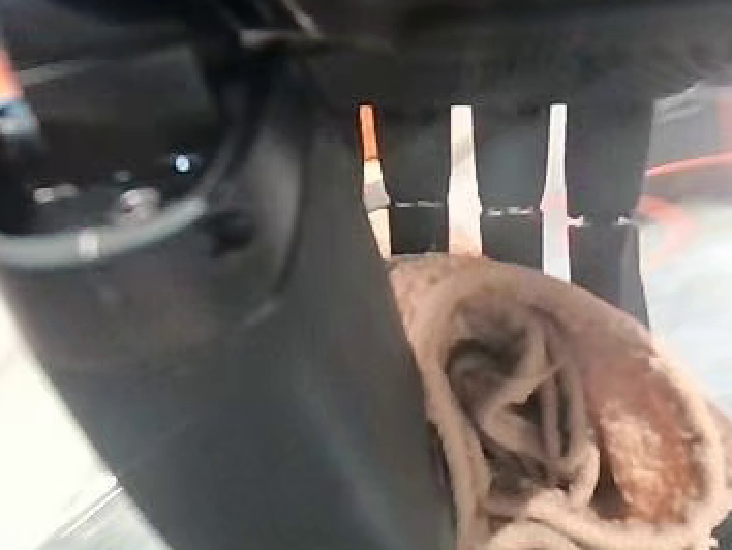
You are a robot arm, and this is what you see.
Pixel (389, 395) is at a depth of 0.069 metres.
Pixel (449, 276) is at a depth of 0.091 metres.
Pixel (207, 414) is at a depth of 0.059 metres.
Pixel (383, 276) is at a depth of 0.072 metres.
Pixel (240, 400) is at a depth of 0.058 metres.
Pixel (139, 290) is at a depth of 0.053 metres.
